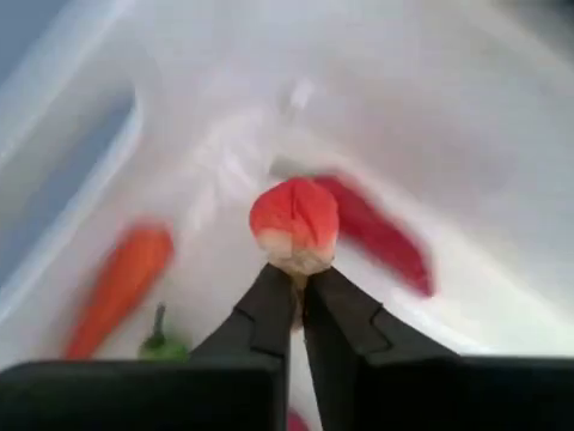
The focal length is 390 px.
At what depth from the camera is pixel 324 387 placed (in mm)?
81

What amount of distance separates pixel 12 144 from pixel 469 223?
0.533 feet

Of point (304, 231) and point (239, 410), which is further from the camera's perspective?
point (304, 231)

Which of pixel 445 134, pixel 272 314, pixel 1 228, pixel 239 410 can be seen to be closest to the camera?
pixel 239 410

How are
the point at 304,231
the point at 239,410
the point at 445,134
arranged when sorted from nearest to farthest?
the point at 239,410 < the point at 304,231 < the point at 445,134

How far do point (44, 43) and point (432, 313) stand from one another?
165 millimetres

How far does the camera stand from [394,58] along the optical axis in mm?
143

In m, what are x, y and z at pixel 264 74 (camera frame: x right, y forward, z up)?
(-0.008, 0.137, 0.050)

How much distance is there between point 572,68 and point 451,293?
0.093m

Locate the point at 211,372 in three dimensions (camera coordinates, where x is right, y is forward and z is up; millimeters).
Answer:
(-7, 34, -14)

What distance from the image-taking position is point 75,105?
128mm

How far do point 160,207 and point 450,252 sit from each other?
0.103 metres

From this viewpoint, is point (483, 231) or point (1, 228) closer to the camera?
point (1, 228)

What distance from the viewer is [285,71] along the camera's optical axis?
0.452 ft

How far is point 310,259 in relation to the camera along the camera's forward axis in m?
0.097

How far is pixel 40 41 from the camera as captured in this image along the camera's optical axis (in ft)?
0.415

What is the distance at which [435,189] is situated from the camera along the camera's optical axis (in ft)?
0.470

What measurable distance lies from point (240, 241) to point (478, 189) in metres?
0.087

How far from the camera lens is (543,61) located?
0.491ft

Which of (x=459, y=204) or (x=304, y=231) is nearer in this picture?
(x=304, y=231)

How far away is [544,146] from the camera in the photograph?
0.149 meters

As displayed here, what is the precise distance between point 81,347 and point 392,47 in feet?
0.494

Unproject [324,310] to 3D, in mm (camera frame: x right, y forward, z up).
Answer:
(7, 78, -19)
